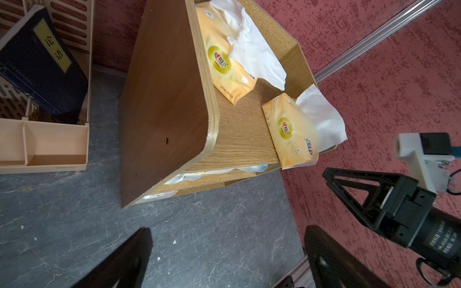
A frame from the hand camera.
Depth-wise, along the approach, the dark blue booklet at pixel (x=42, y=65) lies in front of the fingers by 0.26 m.
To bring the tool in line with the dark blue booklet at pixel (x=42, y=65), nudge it left.
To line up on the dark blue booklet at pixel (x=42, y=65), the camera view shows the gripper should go up.
